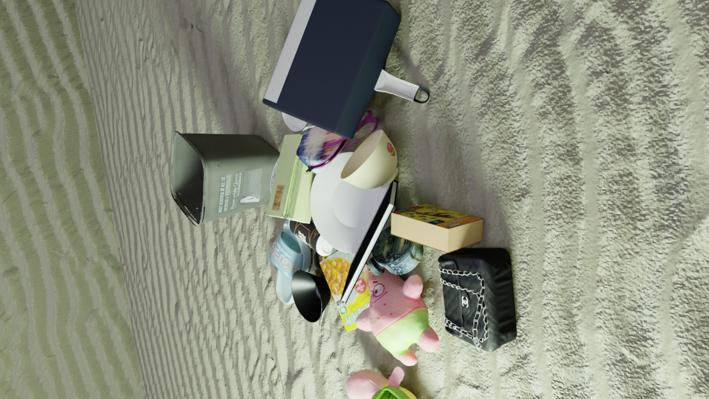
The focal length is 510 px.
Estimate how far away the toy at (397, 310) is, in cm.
97.7
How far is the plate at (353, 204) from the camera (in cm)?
104.9
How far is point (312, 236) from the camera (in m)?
1.120
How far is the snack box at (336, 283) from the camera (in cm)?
109.6
